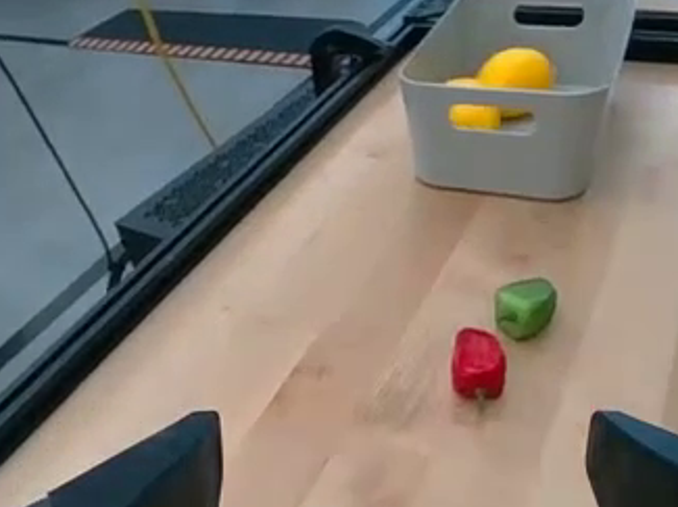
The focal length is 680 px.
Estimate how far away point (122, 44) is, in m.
3.44
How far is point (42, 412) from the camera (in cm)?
37.1
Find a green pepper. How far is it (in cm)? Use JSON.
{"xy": [528, 297], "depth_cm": 36.9}
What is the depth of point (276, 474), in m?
0.33
